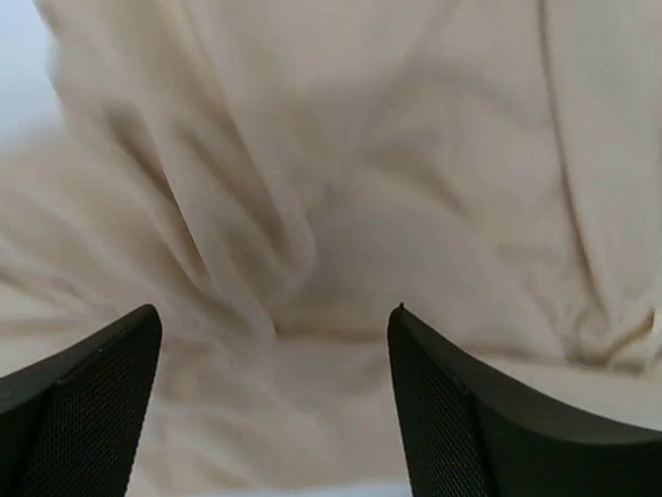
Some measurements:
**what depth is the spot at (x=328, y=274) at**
24.7 cm

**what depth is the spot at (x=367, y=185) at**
23.2 cm

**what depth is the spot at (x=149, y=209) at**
22.0 cm

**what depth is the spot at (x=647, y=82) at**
23.6 cm

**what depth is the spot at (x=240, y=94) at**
20.9 cm

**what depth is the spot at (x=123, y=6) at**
18.9 cm

